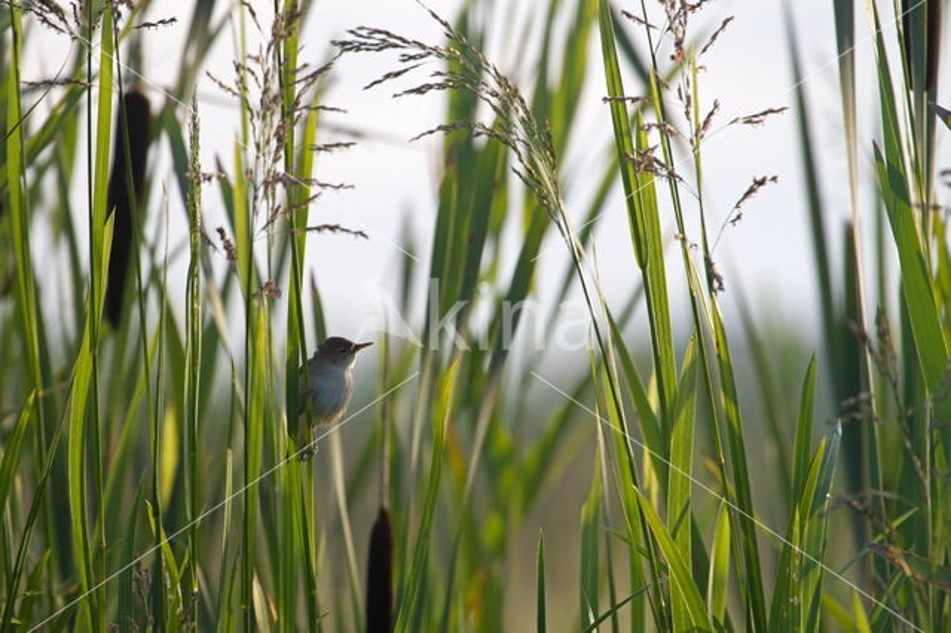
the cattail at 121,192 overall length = 0.18 metres
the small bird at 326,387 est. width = 0.04 metres
